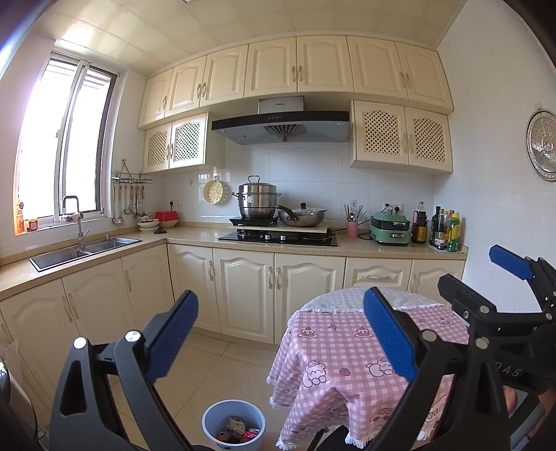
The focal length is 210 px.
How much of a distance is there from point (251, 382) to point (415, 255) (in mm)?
1218

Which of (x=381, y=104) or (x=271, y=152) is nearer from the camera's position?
(x=381, y=104)

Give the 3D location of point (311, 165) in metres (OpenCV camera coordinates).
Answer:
(0.255, -0.540, 1.666)

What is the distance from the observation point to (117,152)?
136.5cm

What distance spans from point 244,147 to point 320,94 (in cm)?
84.3

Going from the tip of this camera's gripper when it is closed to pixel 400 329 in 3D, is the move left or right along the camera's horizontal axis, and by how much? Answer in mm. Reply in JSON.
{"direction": "right", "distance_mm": 55}

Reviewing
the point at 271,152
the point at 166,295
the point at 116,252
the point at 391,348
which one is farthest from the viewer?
the point at 271,152

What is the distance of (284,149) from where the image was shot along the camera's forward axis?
169.7 cm

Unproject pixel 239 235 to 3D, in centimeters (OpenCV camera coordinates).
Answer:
(-28.6, 2.0, 149.6)

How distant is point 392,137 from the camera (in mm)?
1200

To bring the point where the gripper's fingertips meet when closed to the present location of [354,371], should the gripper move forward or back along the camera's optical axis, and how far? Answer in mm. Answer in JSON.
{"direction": "forward", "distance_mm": 246}

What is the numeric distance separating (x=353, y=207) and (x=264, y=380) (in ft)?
4.614

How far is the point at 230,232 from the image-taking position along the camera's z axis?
162.6cm

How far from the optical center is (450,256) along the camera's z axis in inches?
38.79

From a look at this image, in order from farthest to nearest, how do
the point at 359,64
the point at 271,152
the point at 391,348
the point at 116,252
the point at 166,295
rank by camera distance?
the point at 271,152
the point at 166,295
the point at 359,64
the point at 116,252
the point at 391,348

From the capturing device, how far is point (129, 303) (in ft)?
3.390

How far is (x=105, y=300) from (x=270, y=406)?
107.3 cm

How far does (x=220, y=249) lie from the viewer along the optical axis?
1309 millimetres

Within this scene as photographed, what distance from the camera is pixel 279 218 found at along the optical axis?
1.458 meters

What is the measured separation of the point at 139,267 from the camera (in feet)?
3.723

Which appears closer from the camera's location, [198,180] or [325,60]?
[325,60]

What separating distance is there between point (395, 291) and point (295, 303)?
64.3cm

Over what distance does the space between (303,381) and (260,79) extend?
1.652 m

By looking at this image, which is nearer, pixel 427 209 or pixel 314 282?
pixel 314 282

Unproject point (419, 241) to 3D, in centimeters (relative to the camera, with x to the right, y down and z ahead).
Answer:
(97.6, 6.3, 126.2)

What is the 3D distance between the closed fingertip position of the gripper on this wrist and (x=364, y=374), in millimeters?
403

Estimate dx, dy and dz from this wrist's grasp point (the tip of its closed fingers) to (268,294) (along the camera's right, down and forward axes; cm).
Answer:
(-6.7, 34.8, 115.1)
